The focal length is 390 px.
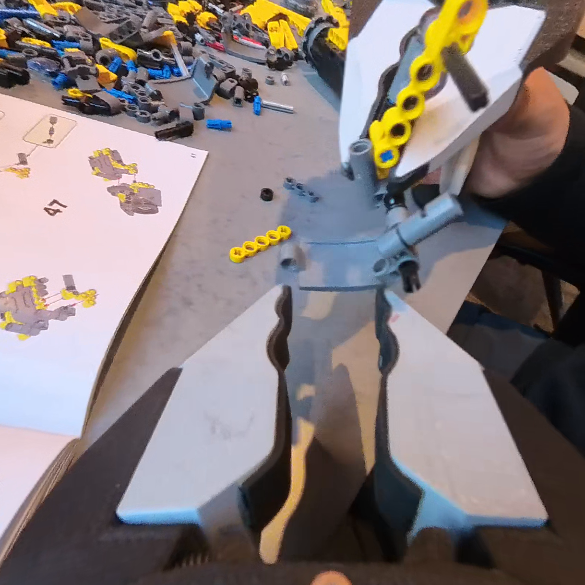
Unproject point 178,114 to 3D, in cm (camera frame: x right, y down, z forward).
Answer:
(-6.9, -11.1, 27.1)

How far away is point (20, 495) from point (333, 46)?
1.143 ft

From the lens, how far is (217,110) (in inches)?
11.43

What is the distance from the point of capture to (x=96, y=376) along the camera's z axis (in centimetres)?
14.0

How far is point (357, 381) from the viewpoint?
0.17m

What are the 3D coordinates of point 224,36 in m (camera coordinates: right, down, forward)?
(-0.050, -0.203, 0.342)

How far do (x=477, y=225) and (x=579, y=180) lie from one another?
0.07 m

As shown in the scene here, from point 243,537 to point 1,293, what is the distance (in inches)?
5.50

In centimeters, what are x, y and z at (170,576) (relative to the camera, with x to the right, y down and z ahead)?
(-1.6, 3.8, 5.1)

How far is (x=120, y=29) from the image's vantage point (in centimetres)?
29.9

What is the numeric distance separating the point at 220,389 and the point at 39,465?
7.1 centimetres

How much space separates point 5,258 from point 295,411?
0.418 feet

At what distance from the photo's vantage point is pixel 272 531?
127 mm

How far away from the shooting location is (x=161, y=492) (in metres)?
0.07

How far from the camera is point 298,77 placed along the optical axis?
354mm

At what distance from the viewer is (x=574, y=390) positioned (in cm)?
20.6

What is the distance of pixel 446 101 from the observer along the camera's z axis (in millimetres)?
131
